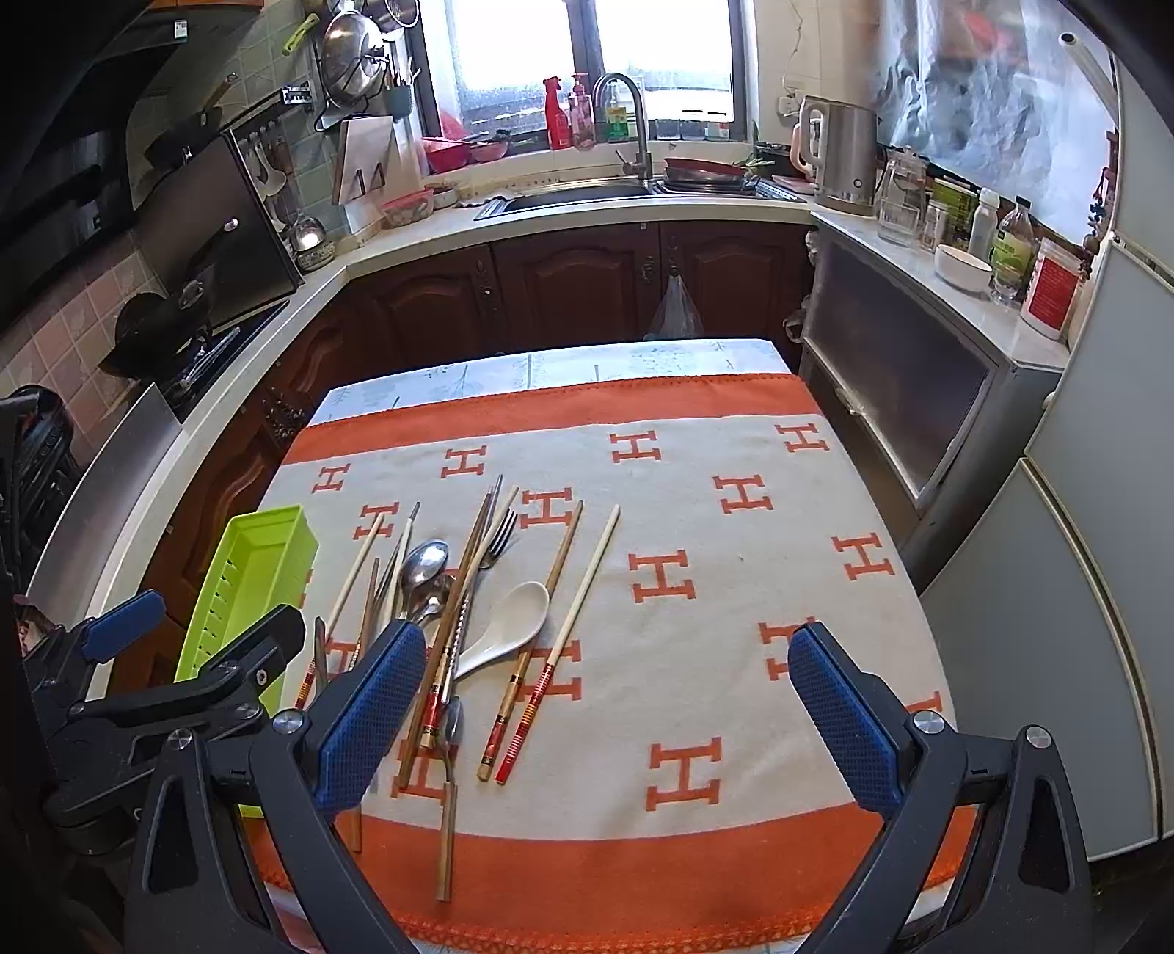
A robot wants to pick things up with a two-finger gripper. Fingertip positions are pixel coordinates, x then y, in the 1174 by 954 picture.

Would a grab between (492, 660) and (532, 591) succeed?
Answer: No

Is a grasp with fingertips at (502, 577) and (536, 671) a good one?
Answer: Yes

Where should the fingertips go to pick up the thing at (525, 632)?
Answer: [[496, 593], [521, 664]]

